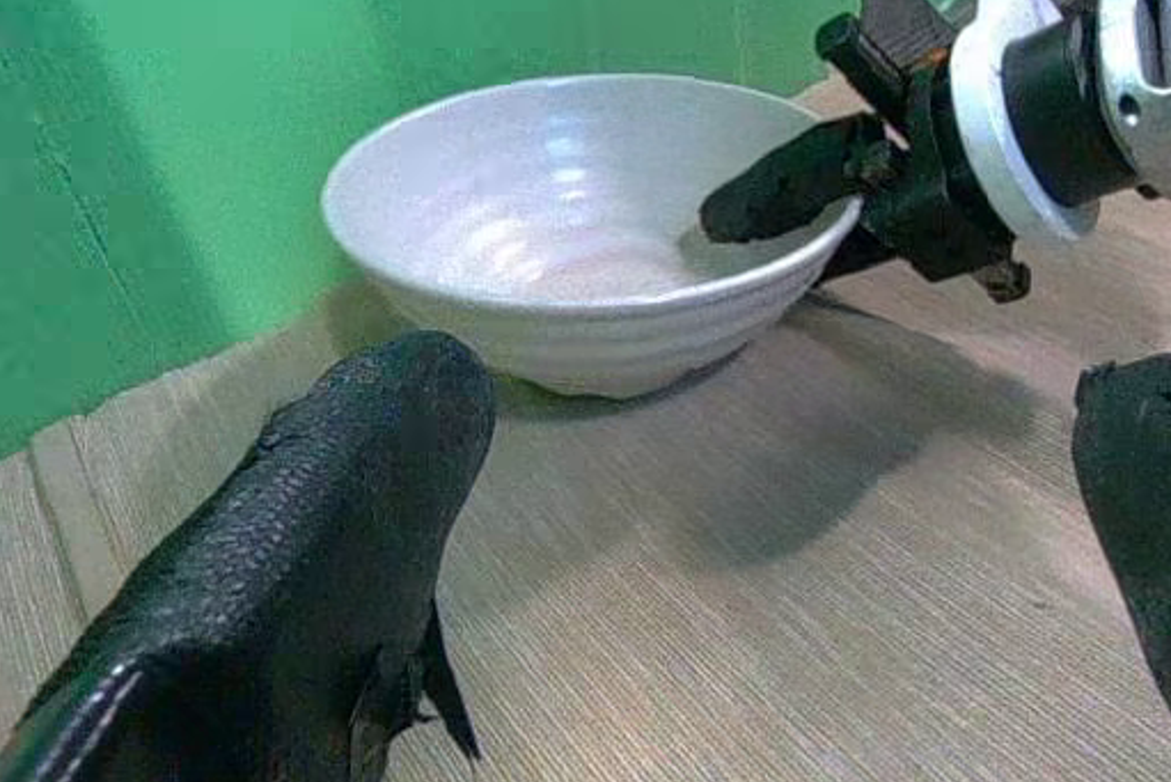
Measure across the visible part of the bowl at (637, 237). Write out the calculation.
Physical span ≈ 13.5 cm
Endpoints: (335, 237), (842, 237)
Span in pixels = 842 - 335 = 507 px
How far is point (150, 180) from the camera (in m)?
0.29
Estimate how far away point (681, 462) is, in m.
0.27
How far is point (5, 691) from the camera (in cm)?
22.1
